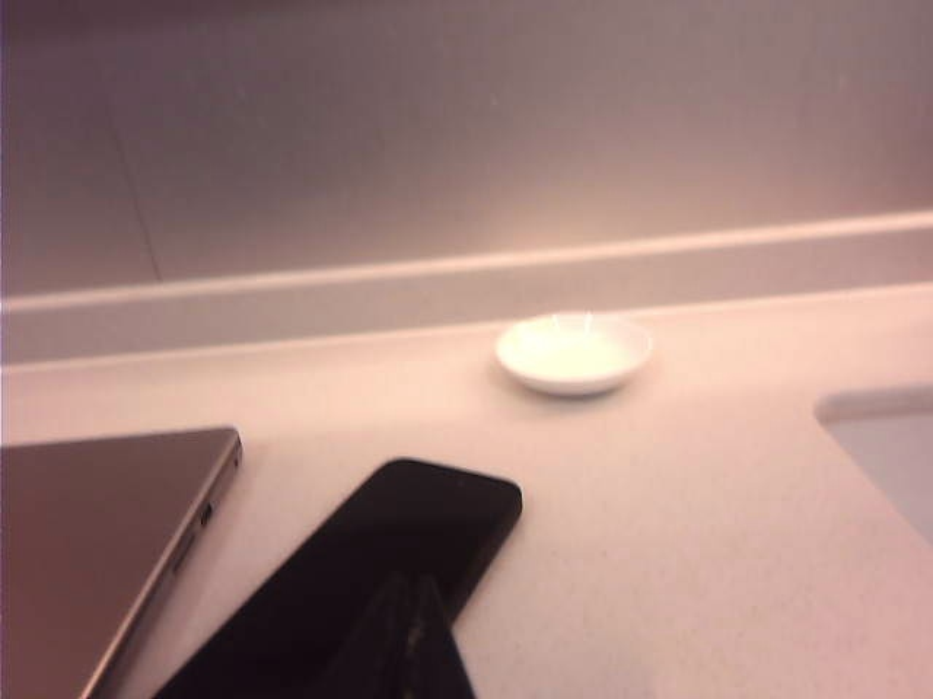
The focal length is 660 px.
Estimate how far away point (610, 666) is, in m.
0.232
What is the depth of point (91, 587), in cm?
26.0
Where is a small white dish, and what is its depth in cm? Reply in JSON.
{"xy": [569, 353], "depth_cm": 44.9}
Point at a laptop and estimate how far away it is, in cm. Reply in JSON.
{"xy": [105, 516], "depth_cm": 30.2}
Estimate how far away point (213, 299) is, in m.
0.515
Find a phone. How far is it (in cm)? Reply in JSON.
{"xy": [419, 517], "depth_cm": 29.9}
